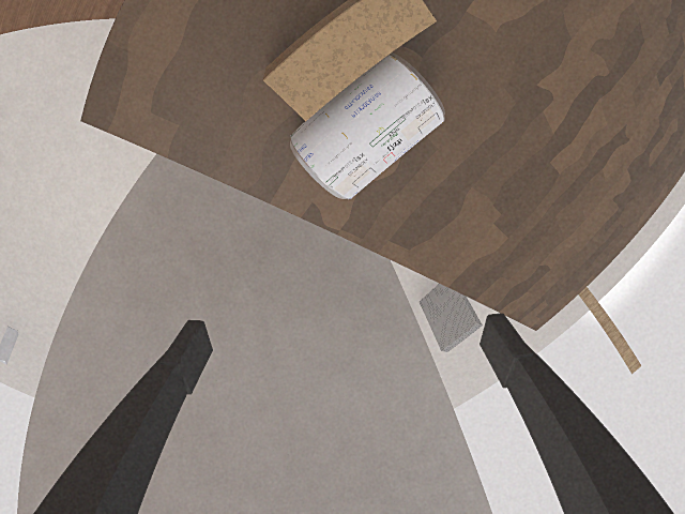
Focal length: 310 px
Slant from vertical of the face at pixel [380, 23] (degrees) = 90
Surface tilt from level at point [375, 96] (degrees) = 43
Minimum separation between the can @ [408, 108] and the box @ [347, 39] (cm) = 0.7
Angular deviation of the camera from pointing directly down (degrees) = 44
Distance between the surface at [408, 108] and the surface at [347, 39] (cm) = 6.5
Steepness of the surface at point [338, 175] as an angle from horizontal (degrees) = 3
